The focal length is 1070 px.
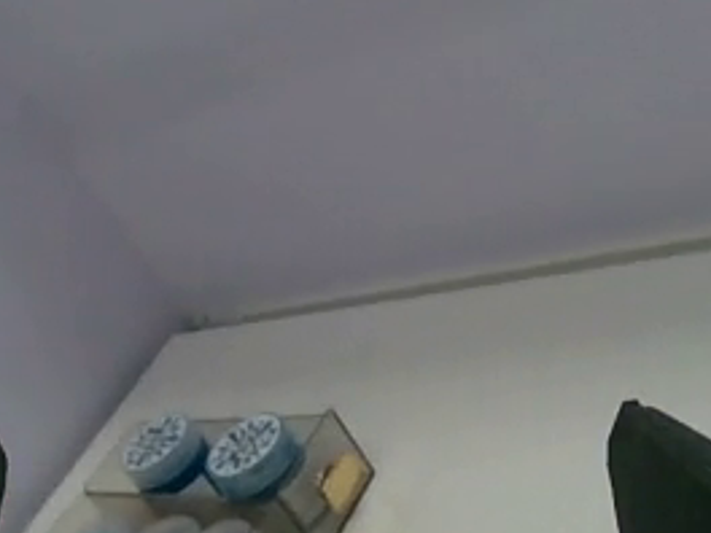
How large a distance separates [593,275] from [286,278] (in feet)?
1.160

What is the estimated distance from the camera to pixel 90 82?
101.0 cm

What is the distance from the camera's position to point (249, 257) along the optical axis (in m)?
1.081

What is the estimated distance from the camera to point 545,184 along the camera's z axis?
875 mm

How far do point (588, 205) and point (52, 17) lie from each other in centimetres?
50.9

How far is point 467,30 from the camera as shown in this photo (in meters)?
0.813

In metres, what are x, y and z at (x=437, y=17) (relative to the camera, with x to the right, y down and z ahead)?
(0.062, -0.189, 0.816)

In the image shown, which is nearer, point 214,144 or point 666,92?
point 666,92

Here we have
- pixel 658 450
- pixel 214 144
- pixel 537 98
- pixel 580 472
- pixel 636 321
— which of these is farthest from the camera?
pixel 214 144

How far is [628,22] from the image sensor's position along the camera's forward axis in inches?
29.75

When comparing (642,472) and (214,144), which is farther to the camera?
(214,144)

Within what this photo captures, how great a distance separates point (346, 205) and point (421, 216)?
0.075 metres

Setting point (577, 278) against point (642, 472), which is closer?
point (642, 472)

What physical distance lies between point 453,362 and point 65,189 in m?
0.464

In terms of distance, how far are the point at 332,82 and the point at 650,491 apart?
0.788 m

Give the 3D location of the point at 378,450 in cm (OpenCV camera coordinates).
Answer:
(1.7, 13.7, 78.4)

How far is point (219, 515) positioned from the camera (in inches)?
28.63

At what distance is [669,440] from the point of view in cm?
12.7

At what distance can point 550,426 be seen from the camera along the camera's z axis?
2.334 feet

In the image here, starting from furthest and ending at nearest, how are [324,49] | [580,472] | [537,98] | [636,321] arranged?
1. [324,49]
2. [537,98]
3. [636,321]
4. [580,472]

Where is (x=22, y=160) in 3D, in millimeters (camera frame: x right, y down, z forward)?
(-324, -103, 1035)

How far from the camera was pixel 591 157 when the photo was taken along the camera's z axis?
2.754 feet

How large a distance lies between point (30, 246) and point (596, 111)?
0.550m
